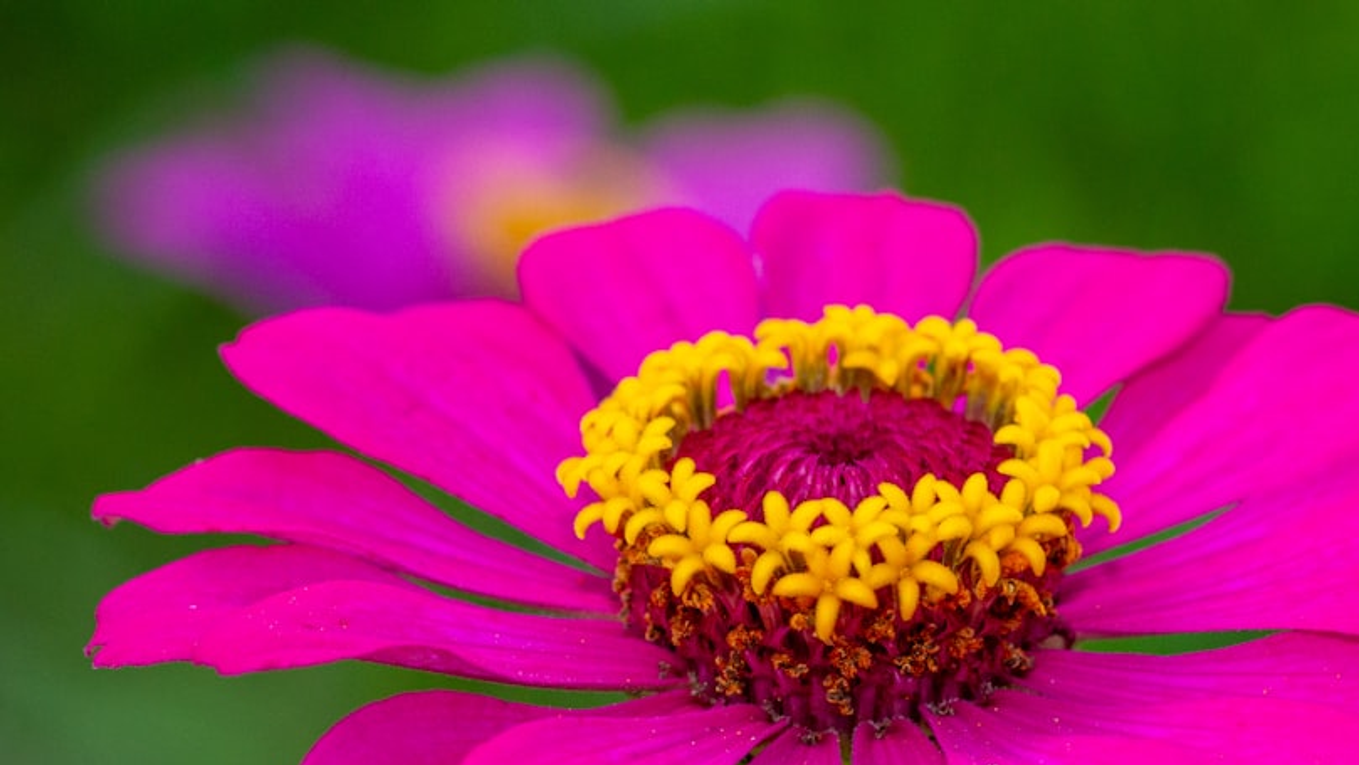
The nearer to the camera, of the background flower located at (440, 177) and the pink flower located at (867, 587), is the pink flower.
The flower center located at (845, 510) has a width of 0.9 inches.
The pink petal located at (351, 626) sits 4.4 inches from the camera.
